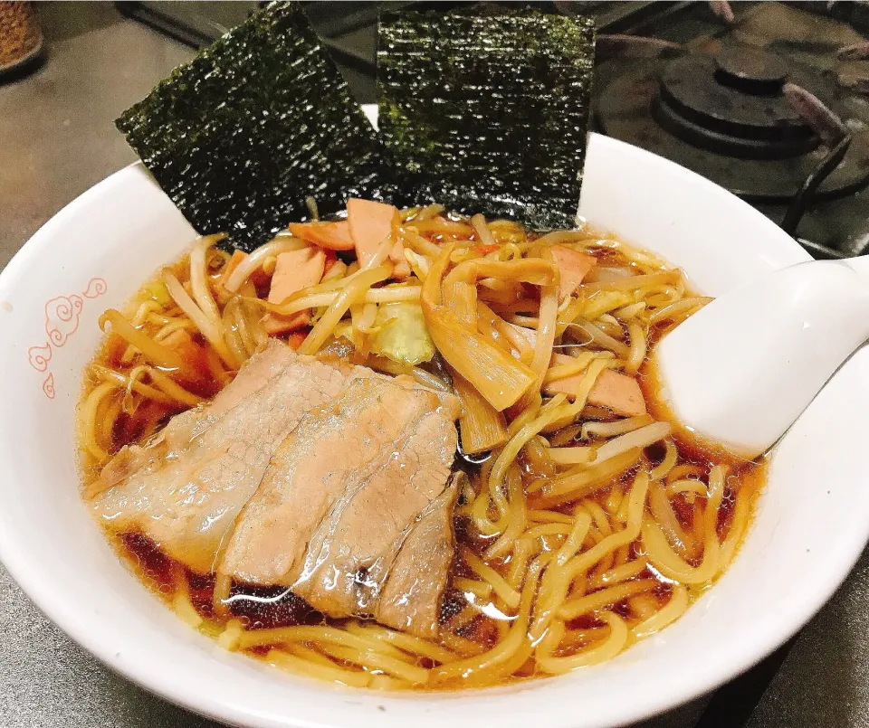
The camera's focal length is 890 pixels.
Need to know the nearer one: the stove burner cap at pixel (731,106) or the surface at (362,518). Reply in plain English.
The surface at (362,518) sits closer.
From where this photo was taken, how far away is the dried seaweed square at pixel (488,109)? Reply in plain English.
About 310 mm from the camera.
Work out how far the surface at (865,97) is from the camera's viewpoint. Reply in plain English.
367 mm, roughly.
Now find how far the dried seaweed square at pixel (488,109) is from the surface at (801,590). Reply in plain English.
Around 191 mm.
